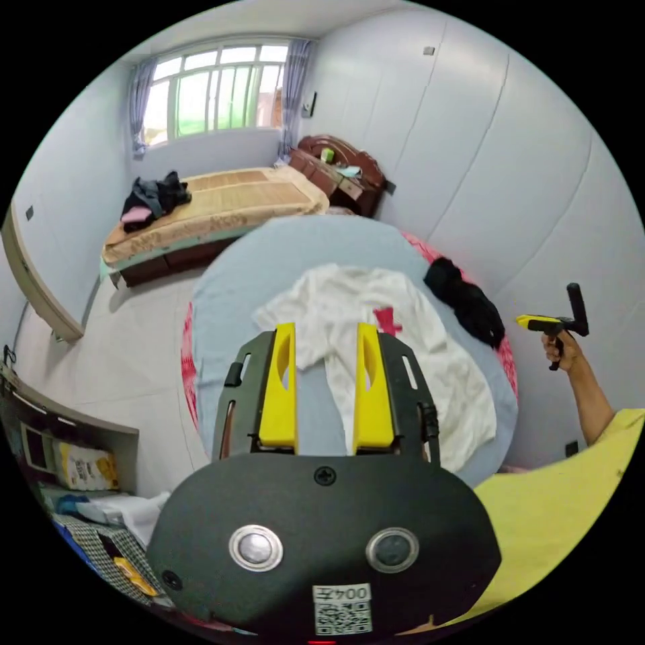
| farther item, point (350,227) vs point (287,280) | point (350,227) |
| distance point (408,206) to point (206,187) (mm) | 2228 |
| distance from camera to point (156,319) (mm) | 1296 |
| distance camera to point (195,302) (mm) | 512 |
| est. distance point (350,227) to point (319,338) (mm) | 709 |
